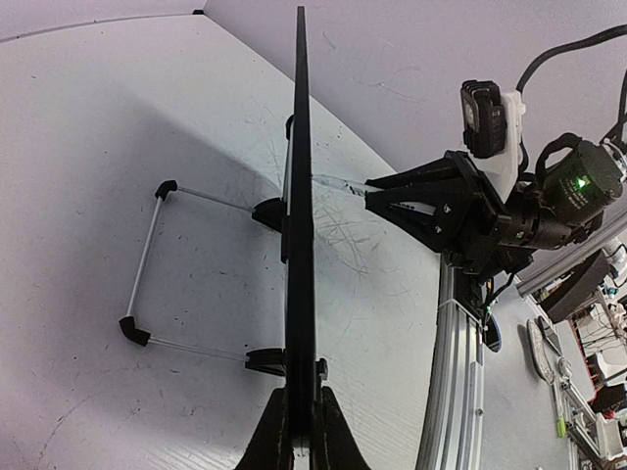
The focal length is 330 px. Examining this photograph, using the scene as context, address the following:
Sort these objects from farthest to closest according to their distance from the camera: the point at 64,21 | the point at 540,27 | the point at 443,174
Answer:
the point at 540,27, the point at 64,21, the point at 443,174

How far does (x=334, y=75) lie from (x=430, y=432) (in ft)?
2.15

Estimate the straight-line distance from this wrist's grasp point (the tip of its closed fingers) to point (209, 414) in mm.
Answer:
161

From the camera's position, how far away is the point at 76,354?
0.18 meters

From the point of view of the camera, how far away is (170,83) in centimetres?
41.0

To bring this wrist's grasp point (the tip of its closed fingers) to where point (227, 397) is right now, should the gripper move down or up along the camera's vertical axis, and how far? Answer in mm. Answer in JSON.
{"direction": "down", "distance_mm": 76}

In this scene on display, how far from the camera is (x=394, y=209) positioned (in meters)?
0.27

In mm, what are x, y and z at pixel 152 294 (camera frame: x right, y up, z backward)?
(-120, -52, -241)

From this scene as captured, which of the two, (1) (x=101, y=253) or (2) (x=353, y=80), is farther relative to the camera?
(2) (x=353, y=80)

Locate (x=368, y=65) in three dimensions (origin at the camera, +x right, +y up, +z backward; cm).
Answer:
(13.0, 33.4, -61.8)

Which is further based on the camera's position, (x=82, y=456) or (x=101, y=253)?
(x=101, y=253)

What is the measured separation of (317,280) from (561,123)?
600 millimetres

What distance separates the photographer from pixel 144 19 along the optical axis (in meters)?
0.48

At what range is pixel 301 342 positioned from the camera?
7.7 cm

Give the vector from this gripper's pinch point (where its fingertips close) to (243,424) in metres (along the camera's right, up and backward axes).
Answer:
(-0.047, -0.097, -0.127)

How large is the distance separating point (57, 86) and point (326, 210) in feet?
1.25

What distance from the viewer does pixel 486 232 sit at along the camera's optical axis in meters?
0.23

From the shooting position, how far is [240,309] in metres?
0.28

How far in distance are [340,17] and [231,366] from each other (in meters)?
0.65

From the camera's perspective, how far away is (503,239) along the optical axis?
253mm

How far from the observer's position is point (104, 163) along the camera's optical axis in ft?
0.92

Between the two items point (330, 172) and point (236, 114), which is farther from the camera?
point (330, 172)

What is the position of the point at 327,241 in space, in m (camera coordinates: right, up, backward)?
(0.028, -0.015, -0.408)

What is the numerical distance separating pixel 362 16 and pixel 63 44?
540 mm

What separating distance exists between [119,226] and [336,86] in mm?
555

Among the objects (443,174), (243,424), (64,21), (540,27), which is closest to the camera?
(243,424)

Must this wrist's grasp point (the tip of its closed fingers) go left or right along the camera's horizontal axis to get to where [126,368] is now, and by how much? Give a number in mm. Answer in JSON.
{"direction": "left", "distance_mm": 125}
